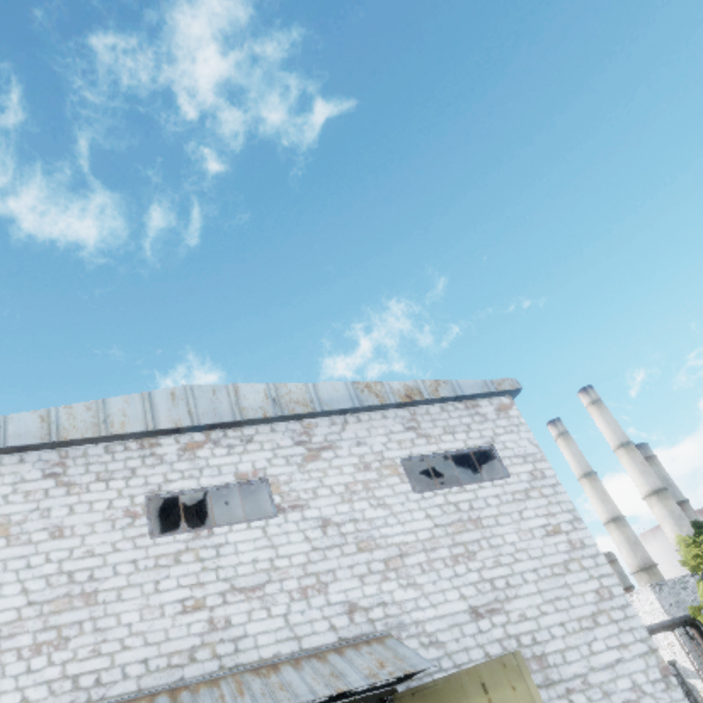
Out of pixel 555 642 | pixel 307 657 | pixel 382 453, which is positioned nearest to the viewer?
pixel 307 657

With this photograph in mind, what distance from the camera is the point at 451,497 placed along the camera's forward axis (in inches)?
538

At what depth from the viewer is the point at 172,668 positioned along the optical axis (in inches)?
367

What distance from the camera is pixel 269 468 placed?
506 inches

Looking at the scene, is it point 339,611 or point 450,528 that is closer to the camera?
point 339,611

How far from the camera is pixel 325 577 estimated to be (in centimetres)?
1136

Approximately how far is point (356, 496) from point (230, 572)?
3.60 metres

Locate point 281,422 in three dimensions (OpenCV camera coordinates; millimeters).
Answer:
(-1832, 1948, 13867)

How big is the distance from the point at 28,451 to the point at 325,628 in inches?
304

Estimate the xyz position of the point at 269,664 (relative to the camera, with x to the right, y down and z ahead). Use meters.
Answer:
(-1.57, 6.13, 9.73)

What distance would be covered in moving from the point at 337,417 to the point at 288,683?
22.7 ft

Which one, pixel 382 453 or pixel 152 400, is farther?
pixel 382 453

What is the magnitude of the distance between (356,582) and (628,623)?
21.4 ft

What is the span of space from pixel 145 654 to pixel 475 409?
1072 centimetres

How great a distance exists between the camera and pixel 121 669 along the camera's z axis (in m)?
9.07

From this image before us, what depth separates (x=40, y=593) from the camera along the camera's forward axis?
9.57 metres

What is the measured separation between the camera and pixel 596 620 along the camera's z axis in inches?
489

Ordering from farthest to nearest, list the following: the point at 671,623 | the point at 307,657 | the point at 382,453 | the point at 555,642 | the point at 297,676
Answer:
the point at 671,623 > the point at 382,453 > the point at 555,642 > the point at 307,657 > the point at 297,676

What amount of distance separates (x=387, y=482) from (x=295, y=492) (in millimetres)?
2395

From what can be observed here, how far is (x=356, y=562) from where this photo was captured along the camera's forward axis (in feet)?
38.7

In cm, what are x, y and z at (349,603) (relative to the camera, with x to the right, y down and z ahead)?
(-3, 547, 1112)

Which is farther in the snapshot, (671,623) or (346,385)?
(671,623)

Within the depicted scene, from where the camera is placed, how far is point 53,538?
10336 mm
